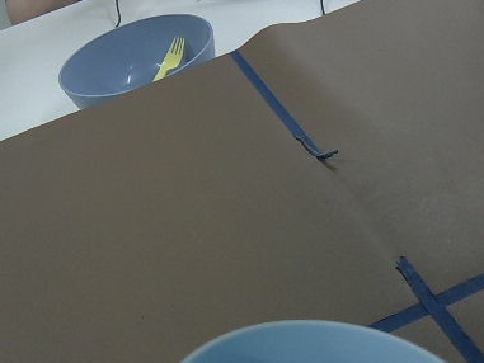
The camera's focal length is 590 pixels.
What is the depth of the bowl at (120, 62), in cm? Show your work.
Real size ≈ 19.4 cm
Edges: (61, 84), (208, 25)
Size in the image = √((208 - 61)² + (84 - 25)²) = 158 px
Distance = focal length × real size / size in the image = 590 × 19.4 / 158 = 72.4 cm
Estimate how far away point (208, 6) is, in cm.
102.4
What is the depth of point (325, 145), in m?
0.483
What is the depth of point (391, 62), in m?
0.552
